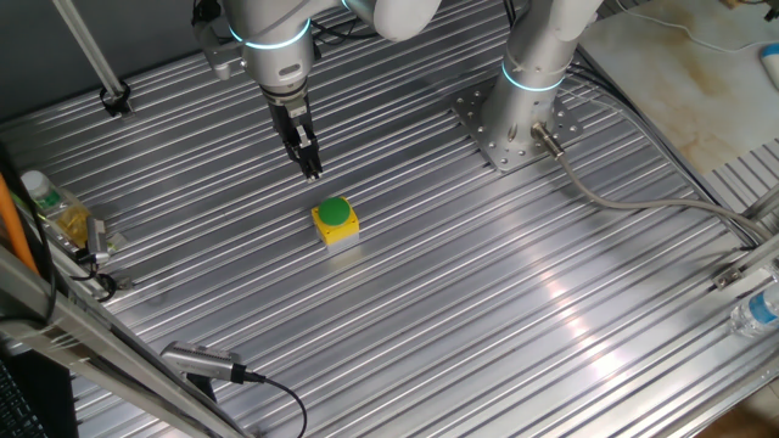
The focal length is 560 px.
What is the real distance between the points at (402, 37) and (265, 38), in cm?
16.3
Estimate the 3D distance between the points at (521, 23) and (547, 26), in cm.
6.3
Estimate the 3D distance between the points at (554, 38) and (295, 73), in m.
0.483
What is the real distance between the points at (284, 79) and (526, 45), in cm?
48.6
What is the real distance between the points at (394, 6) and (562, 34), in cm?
45.9
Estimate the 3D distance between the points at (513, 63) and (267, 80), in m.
0.523
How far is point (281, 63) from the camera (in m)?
0.712
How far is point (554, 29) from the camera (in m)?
0.948
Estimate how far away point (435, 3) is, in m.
0.652
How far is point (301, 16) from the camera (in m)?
0.677
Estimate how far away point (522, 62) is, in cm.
103.9
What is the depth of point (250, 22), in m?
0.647
